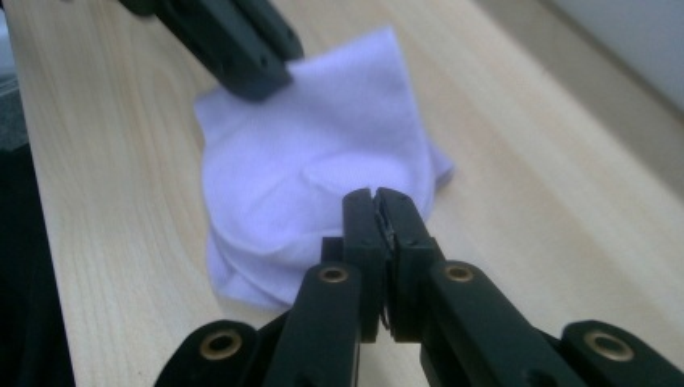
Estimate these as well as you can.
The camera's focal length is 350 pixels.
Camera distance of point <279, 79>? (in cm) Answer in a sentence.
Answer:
Point <279, 79> has a depth from the camera of 10.7 cm.
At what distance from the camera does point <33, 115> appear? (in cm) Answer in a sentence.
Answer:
Looking through the camera, point <33, 115> is about 17.1 cm away.
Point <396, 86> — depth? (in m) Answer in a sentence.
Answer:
The estimated depth of point <396, 86> from the camera is 0.107 m.
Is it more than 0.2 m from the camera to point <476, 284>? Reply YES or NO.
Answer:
NO
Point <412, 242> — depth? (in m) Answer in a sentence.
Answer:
From the viewpoint of this photo, point <412, 242> is 0.072 m away.
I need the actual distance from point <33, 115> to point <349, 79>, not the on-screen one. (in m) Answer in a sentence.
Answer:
The real-world distance between point <33, 115> and point <349, 79> is approximately 0.167 m.
